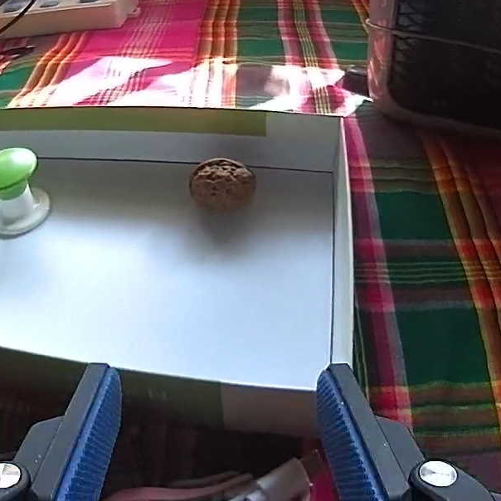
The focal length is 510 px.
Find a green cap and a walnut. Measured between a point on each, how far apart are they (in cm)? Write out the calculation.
Green cap: at (2, 176), depth ≈ 22.4 cm
Walnut: at (219, 183), depth ≈ 22.5 cm
Gap across the image ≈ 10.2 cm
Depth gap = 22.5 − 22.4 = 0.1 cm
Total distance = √(gap across the image² + depth gap²) = √(10.2² + 0.1²) = 10.2 cm
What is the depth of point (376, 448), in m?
0.084
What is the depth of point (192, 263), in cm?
22.1
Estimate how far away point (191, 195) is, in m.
0.251
